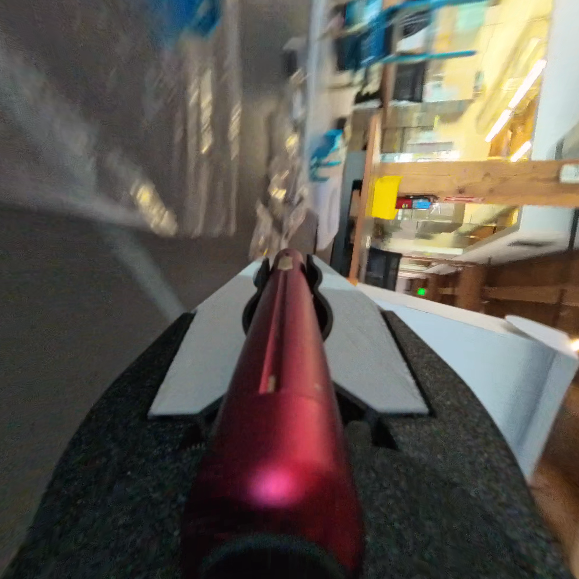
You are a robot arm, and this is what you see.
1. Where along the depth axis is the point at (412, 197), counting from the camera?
2.48 m
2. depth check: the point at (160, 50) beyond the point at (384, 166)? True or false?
False
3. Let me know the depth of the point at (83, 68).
0.11 m
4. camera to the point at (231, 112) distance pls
0.21 m
